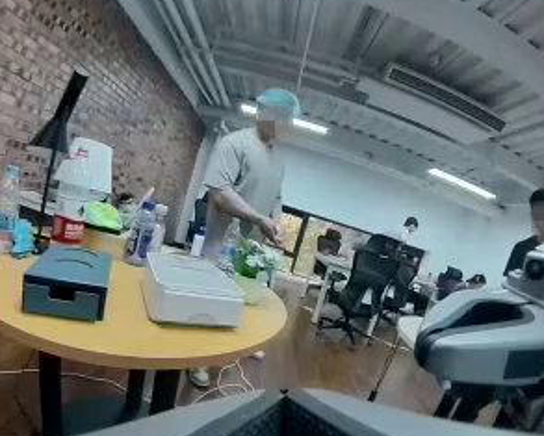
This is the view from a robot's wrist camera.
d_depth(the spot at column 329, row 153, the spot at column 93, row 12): 2.4m
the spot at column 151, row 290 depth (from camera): 0.6m
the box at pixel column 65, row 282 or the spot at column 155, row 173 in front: the box at pixel column 65, row 282
